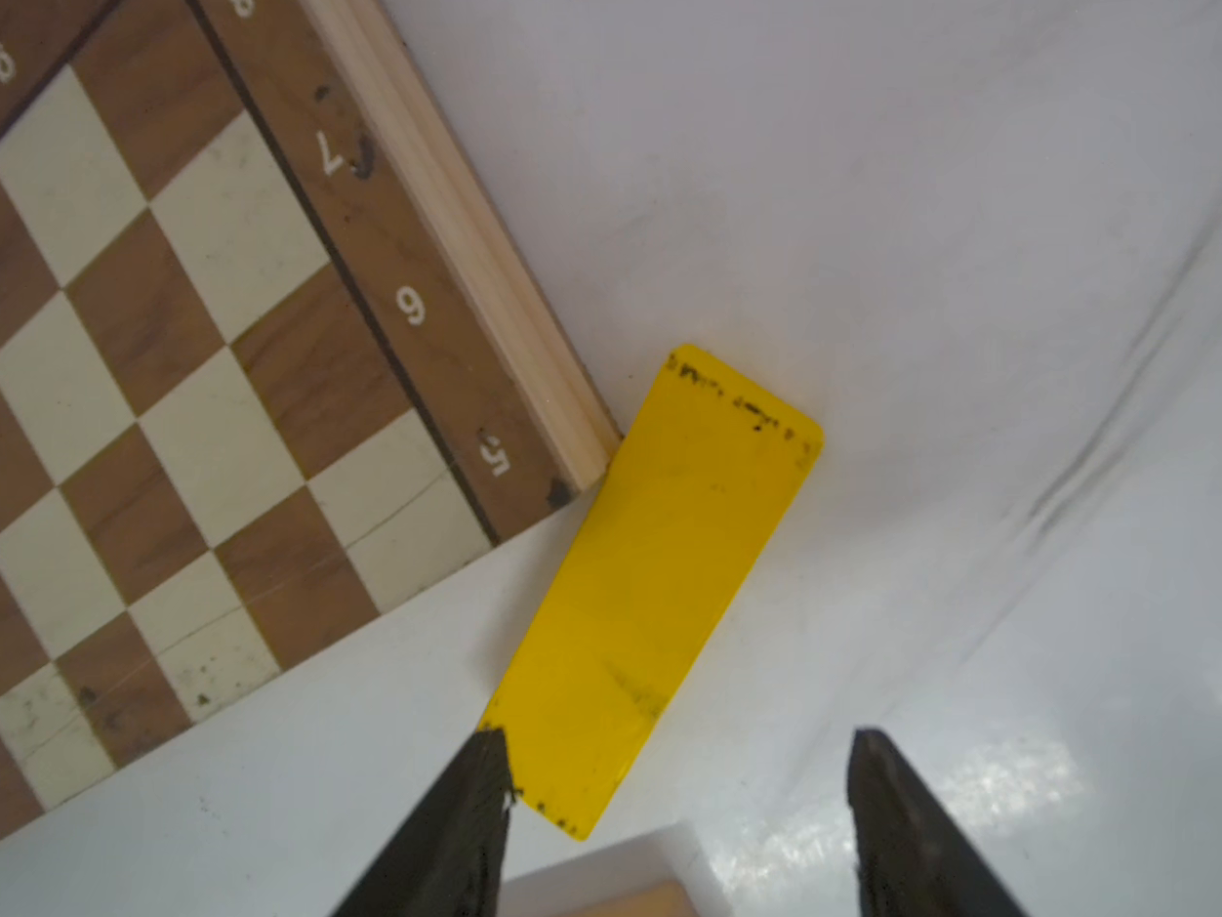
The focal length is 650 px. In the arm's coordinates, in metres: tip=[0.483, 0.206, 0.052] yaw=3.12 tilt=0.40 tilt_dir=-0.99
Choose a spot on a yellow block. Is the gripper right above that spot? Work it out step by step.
Yellow block: at (716, 456)
Spot straight below the gripper: (720, 647)
Gap right in the image ≈ 0.001 m
Gap up in the image ≈ 0.039 m
Image right, in the arm's axes = (cos(yaw), sin(yaw)) = (cos(3.12), sin(3.12)) = (-1.000, 0.022)
Image up, in the arm's axes = (-sin(yaw), cos(yaw)) = (-0.022, -1.000)
Move = gap right * image right + gap up * image up = 0.001 * (-1.000, 0.022) + 0.039 * (-0.022, -1.000) = (-0.002, -0.039) m
Target = tip + move = (0.483, 0.206) + (-0.002, -0.039) = (0.481, 0.167) m
Length of the move = sqrt((-0.002)^2 + (-0.039)^2) = 0.039 m
Lined up (within 0.02 m)? 0.039 >= 0.02, so no
